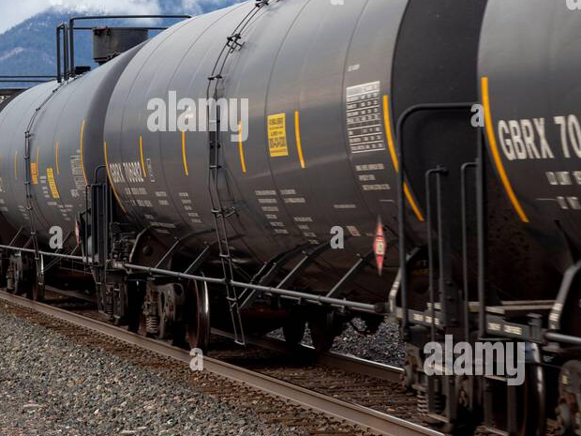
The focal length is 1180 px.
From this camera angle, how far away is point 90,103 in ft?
51.3

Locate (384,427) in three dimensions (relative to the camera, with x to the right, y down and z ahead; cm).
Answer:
(73, 163, 938)

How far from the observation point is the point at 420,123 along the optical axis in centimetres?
778

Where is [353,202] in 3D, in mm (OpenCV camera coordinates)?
(467, -113, 8827)

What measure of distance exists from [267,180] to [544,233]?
3739 millimetres

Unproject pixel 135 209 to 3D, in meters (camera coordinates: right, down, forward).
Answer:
(-1.89, -0.10, 14.28)

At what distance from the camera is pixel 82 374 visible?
13342 millimetres

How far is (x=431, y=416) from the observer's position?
27.2ft

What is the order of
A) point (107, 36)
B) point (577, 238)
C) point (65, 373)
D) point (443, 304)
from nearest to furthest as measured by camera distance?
1. point (577, 238)
2. point (443, 304)
3. point (65, 373)
4. point (107, 36)

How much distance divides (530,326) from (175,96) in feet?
20.5

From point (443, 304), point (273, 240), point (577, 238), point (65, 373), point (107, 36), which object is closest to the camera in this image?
point (577, 238)

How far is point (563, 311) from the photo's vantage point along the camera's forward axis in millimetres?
6668

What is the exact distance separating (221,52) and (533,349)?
531 centimetres

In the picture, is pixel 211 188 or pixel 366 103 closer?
pixel 366 103

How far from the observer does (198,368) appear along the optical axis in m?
13.1

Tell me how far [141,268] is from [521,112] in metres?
8.28

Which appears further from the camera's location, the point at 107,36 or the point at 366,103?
the point at 107,36

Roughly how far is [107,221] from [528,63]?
31.1 ft

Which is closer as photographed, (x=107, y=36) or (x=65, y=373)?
(x=65, y=373)

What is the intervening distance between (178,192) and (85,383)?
235 centimetres

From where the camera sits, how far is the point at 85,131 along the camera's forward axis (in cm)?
1558

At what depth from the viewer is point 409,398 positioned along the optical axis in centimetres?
1088

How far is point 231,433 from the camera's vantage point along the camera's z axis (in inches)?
390
